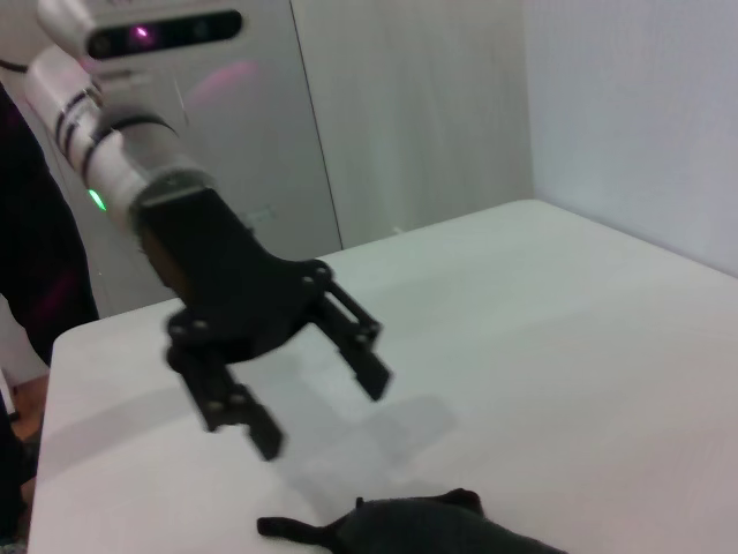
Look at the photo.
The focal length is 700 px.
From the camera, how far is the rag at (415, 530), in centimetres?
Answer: The depth is 37.0 cm.
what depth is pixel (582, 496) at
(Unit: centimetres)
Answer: It's 40.8 cm away.
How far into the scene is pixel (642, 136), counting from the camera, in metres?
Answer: That's 0.686 m.
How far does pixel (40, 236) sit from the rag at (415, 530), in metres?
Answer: ~1.171 m
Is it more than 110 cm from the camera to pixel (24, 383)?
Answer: yes
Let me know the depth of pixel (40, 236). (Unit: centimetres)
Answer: The camera is 132.0 cm from pixel (40, 236).
